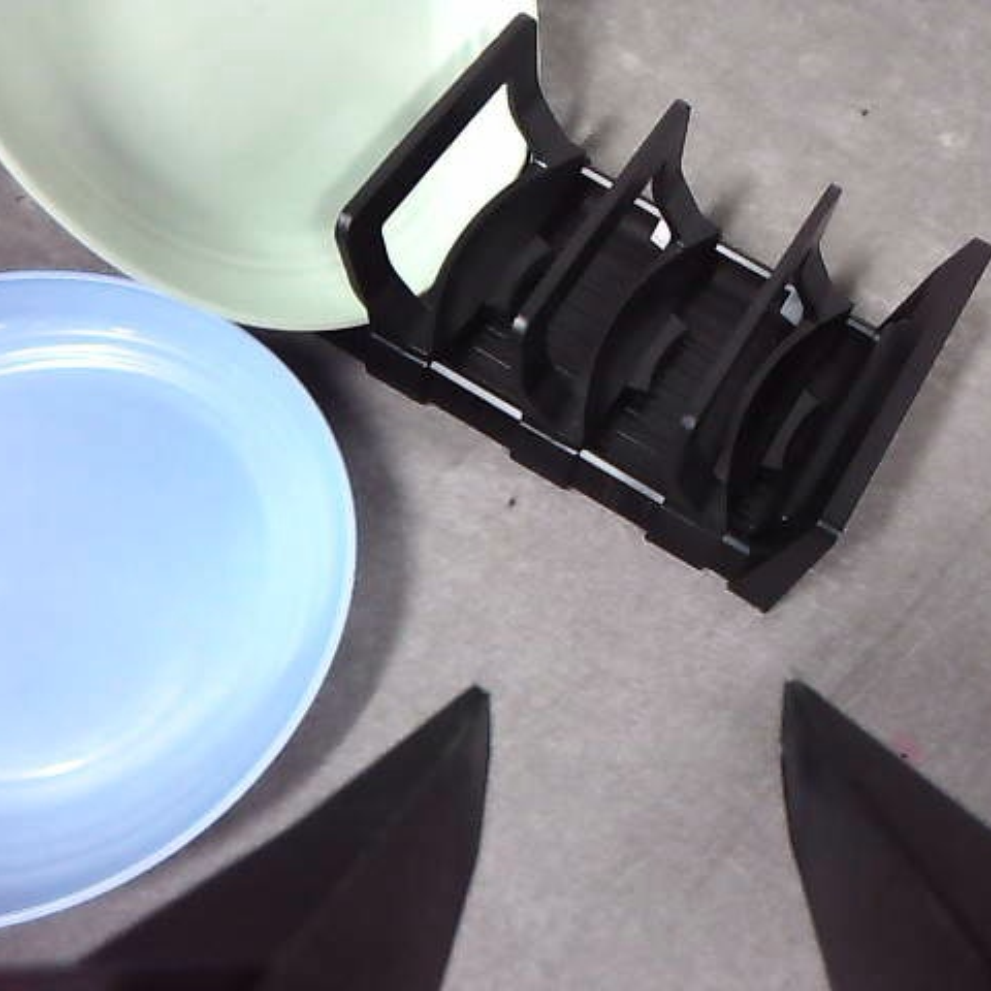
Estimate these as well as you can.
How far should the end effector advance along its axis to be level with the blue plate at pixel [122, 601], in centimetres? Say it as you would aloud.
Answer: Sixteen centimetres.
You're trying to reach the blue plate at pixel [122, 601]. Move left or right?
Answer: Left.
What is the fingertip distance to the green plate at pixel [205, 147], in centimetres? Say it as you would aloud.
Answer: Twenty-five centimetres.
